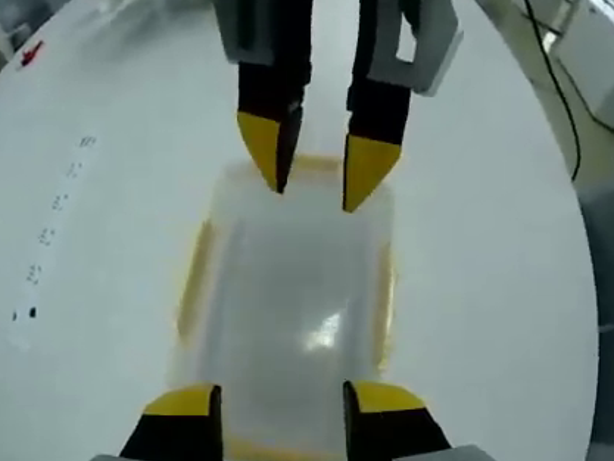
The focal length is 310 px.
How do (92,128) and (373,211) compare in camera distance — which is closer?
(373,211)

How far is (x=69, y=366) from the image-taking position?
197mm

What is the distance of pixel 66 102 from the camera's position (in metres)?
0.338

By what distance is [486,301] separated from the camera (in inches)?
9.08

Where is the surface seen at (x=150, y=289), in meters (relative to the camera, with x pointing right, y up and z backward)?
(-0.127, -0.048, -0.230)

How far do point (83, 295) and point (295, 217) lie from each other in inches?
8.10

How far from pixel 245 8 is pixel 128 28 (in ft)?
1.741

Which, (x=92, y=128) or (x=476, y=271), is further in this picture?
(x=92, y=128)

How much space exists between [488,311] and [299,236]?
17.4cm

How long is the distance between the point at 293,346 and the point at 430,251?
0.446 ft

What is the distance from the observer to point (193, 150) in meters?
0.288

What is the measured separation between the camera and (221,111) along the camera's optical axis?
1.017 ft

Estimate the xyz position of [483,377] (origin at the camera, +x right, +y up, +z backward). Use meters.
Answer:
(0.146, -0.117, -0.204)

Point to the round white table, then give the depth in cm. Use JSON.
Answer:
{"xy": [40, 371], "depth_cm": 19.0}

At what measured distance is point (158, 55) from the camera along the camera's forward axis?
36.6cm

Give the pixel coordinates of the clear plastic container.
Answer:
(298,305)

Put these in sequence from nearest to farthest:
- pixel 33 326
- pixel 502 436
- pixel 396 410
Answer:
pixel 396 410
pixel 502 436
pixel 33 326

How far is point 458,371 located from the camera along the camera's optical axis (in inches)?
8.16

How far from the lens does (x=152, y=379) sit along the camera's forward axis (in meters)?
0.200
